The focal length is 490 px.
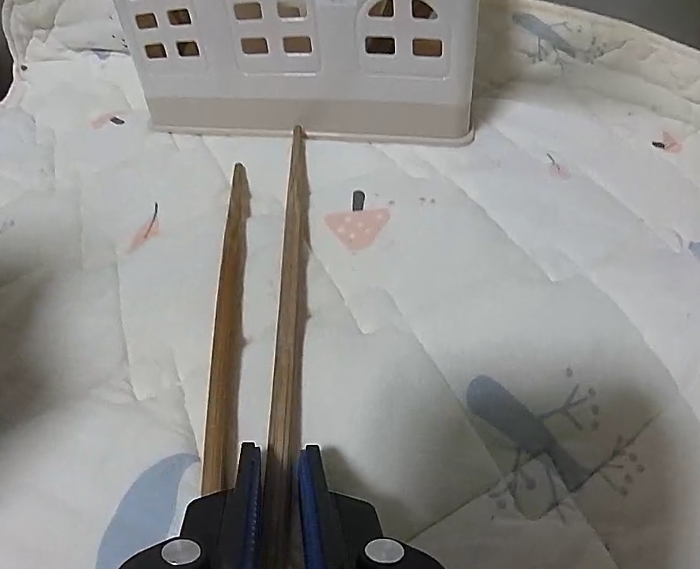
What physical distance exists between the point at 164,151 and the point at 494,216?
0.178 meters

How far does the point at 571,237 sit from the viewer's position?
194mm

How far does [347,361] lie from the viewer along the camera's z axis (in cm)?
15.1

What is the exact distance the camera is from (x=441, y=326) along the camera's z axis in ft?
0.526

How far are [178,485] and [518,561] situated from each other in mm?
95

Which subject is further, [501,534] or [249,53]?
[249,53]

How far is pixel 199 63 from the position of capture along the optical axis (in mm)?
234

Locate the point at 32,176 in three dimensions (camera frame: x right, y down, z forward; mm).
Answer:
(-189, -72, 246)

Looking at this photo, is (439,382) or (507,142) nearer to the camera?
(439,382)

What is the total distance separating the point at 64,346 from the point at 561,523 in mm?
176

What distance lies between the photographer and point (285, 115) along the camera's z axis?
247 millimetres

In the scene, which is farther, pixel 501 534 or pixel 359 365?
pixel 359 365

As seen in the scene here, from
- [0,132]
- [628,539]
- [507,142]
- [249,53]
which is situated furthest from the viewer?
[0,132]

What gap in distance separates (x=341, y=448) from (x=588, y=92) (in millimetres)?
280

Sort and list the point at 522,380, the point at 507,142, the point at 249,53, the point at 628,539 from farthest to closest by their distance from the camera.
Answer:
1. the point at 507,142
2. the point at 249,53
3. the point at 522,380
4. the point at 628,539

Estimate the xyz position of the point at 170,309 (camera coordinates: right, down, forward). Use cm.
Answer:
(-6.5, 0.8, 16.8)

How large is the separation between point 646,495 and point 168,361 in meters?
0.159

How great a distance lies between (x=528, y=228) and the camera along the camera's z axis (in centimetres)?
19.8

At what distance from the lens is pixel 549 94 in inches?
11.05

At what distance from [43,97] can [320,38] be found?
0.841 feet

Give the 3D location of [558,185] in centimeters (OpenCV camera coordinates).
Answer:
(10.3, -5.0, 22.2)

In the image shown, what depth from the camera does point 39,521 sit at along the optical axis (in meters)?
0.109

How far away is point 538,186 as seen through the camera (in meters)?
0.221
